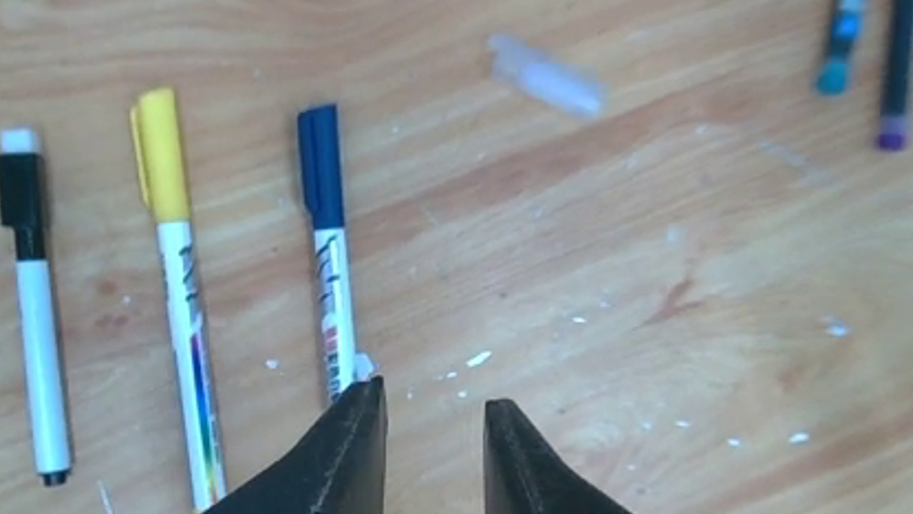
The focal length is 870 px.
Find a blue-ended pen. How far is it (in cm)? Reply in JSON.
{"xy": [898, 73], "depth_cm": 31.5}
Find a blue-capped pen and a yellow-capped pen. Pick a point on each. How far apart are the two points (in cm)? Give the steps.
Blue-capped pen: pixel (320, 155), depth ≈ 28.0 cm
Yellow-capped pen: pixel (153, 115), depth ≈ 27.0 cm
Difference in the image plane ≈ 5.3 cm
Depth difference = 28.0 − 27.0 = 1.0 cm
Distance = √(difference in the image plane² + depth difference²) = √(5.3² + 1.0²) = 5.4 cm
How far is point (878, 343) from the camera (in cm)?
32.3
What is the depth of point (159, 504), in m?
0.282
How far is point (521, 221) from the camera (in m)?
0.300
